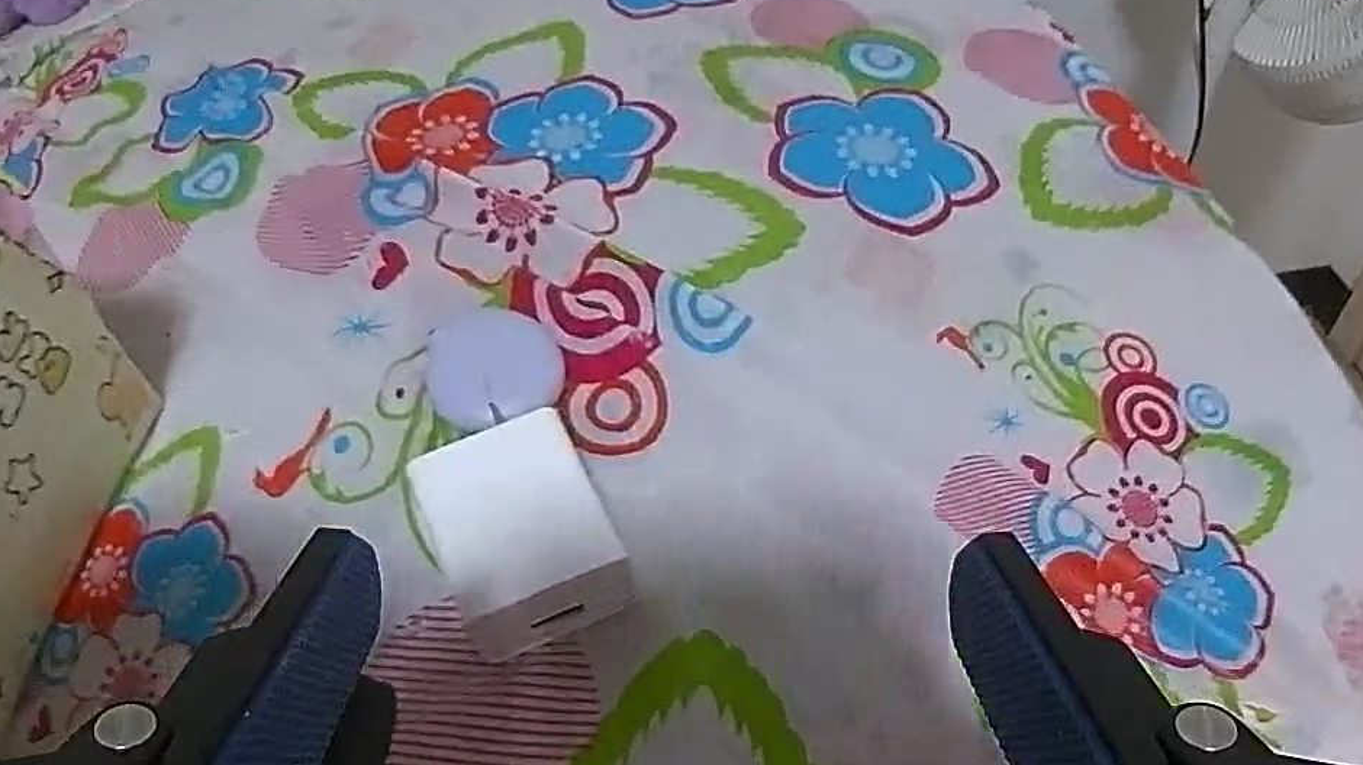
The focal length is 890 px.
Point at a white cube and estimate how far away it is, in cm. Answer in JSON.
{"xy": [522, 532], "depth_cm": 18.6}
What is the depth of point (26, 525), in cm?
18.2
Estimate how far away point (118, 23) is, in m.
0.46
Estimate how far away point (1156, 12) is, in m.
0.74
